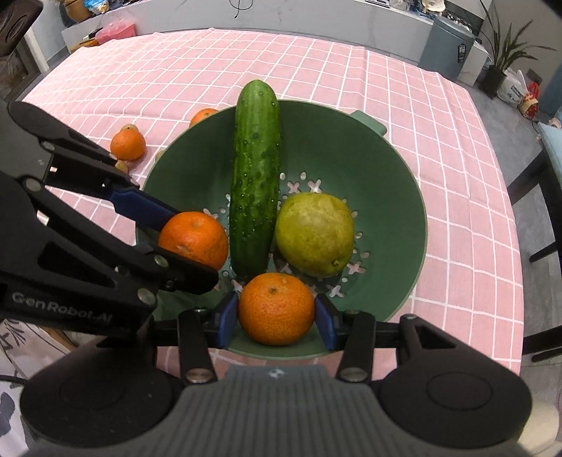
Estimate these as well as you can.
Q1. How far does the camera sit from the spot at pixel (373, 50), in mm? No need to be exact.
A1. I'd estimate 1214 millimeters.

Q2. Okay, the spot at pixel (162, 333) versus the spot at pixel (471, 90): which one's closer to the camera?
A2. The spot at pixel (162, 333), it seems.

Q3. how far is it the spot at pixel (373, 50) to the spot at pixel (247, 92)
Measure in mm. No need to be exact.
A3. roughly 1561 millimeters

